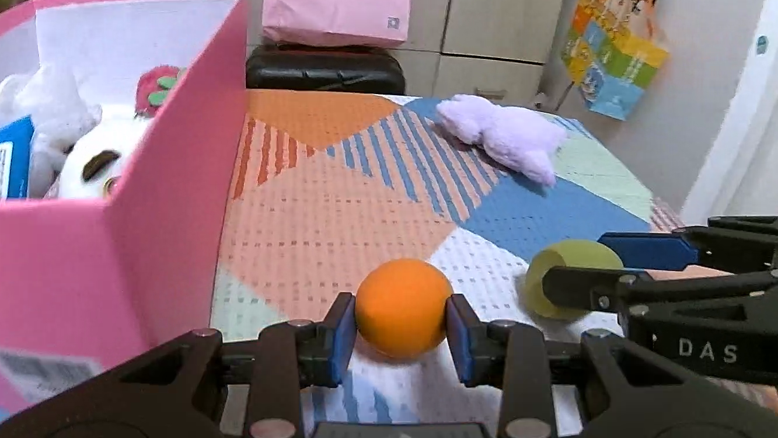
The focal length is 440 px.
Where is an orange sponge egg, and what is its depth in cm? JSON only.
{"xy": [403, 296], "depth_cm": 14.8}
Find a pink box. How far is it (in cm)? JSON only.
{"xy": [56, 291], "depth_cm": 7.8}
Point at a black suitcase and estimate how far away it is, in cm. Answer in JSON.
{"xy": [286, 66], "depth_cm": 84.9}
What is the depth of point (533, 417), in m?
0.061
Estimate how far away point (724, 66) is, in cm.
60.6
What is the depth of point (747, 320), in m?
0.094
